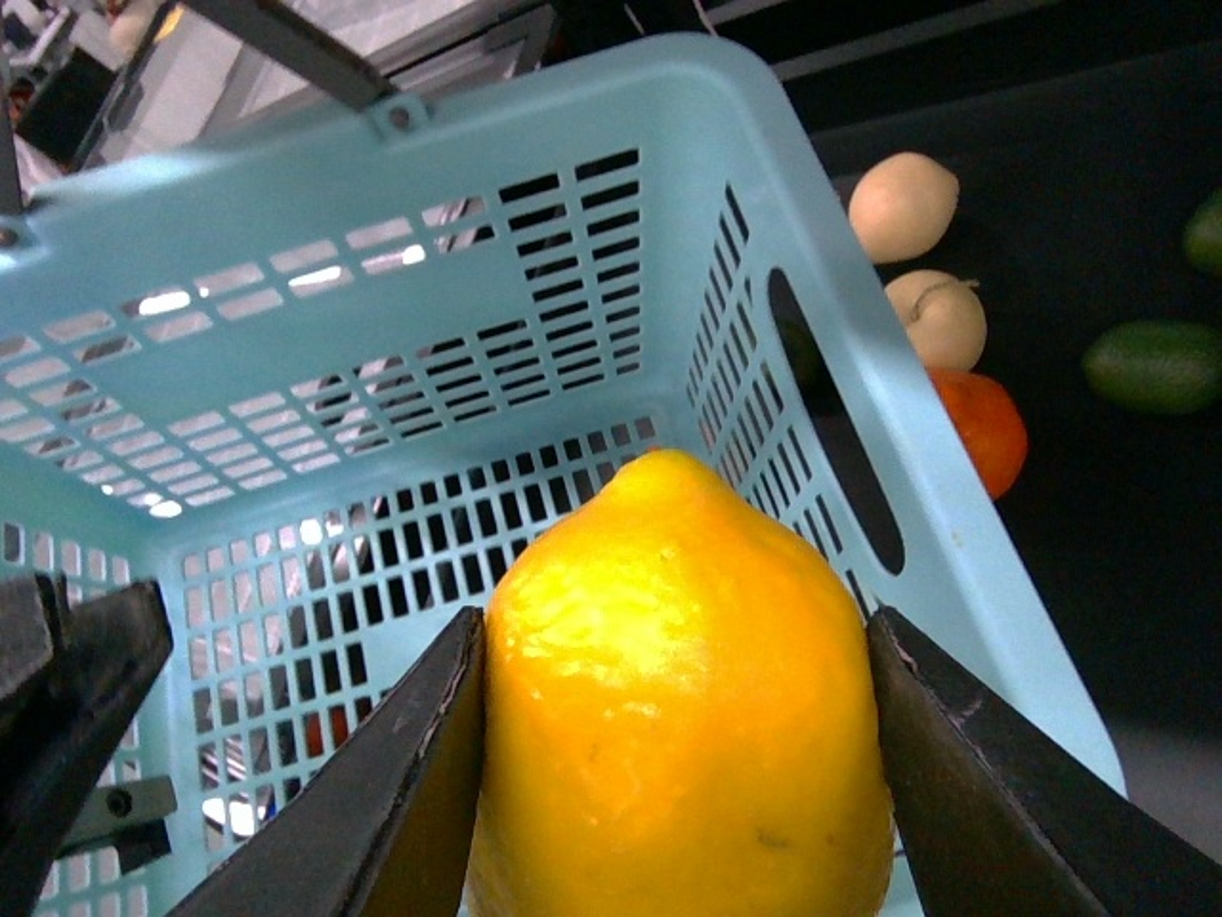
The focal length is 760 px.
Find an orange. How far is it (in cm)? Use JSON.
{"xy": [684, 763], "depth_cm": 7.8}
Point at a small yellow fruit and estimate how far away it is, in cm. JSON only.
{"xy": [902, 205], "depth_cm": 58.7}
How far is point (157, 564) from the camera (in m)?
0.42
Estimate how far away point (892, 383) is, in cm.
21.4
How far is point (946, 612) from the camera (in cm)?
20.8
